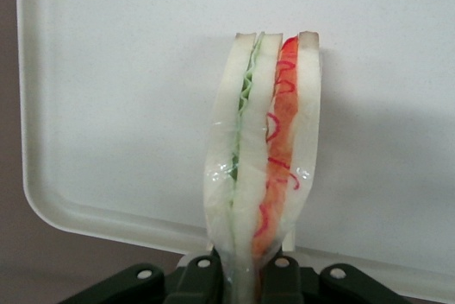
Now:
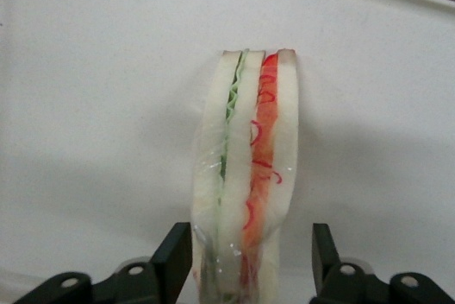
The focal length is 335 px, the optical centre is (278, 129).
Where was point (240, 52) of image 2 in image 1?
moved
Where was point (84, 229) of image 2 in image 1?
[136, 162]
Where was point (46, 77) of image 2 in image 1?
[93, 11]
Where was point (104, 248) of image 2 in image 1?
[156, 180]
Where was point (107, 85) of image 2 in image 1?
[150, 15]
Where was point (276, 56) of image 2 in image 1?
moved
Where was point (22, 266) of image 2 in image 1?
[84, 198]
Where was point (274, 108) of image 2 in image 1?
moved
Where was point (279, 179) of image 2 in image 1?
moved
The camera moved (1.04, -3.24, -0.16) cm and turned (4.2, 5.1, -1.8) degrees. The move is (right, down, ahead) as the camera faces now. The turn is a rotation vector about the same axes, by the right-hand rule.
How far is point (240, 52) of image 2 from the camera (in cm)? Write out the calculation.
In image 1: it moved, so can't triangulate
Depth by eye ≈ 20.5 cm
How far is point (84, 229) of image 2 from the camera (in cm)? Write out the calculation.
In image 1: (136, 162)
Lens distortion: small
Without the rotation = (136, 162) rotated by (-4.2, -5.1, 1.8) degrees = (96, 184)
Shift in y = 184 - 229 = -45 px
Pixels from centre = 184 - 129 = 55 px
Depth = (focal length · move down - pixels from centre · move ahead) / shift = (335 · (-3.24) - 55 · (-0.16)) / (-45) = (-1085.4 - (-8.8)) / (-45) = -1076.6 / (-45) = 23.9 cm
